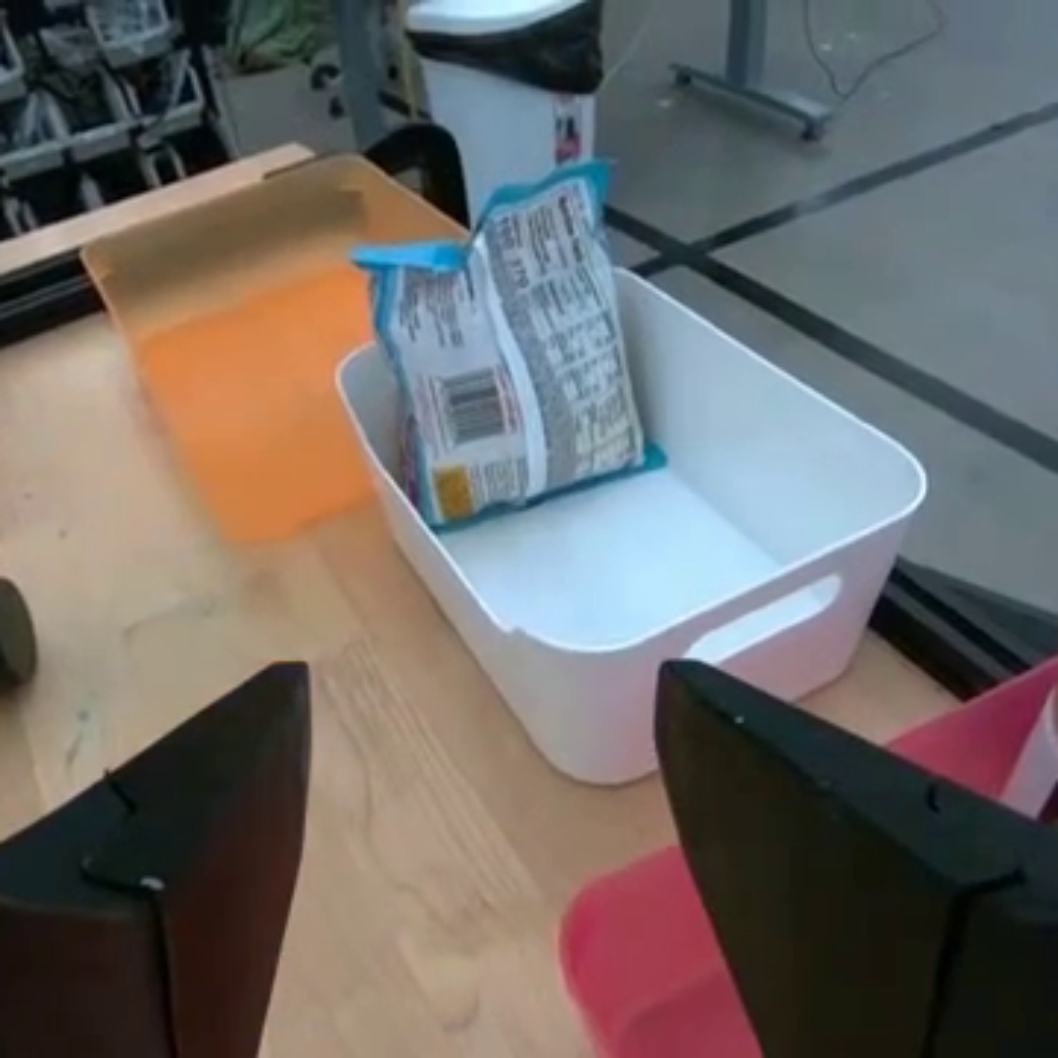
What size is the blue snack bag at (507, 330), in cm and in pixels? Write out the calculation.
Physical span ≈ 11.6 cm
Edge pixels: (479, 213), (546, 494)
Span in the image = √((546 - 479)² + (494 - 213)²) = 289 px
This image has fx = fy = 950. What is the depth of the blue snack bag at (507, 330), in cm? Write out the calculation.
Depth = focal length × physical span / span in the image = 950 × 11.6 / 289 = 38.1 cm
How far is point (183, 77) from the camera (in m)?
2.117
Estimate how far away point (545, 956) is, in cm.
28.3
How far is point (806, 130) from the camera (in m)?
2.668
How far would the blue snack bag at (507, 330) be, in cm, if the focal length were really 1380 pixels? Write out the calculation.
Depth = focal length × physical span / span in the image = 1380 × 11.6 / 289 = 55.4 cm
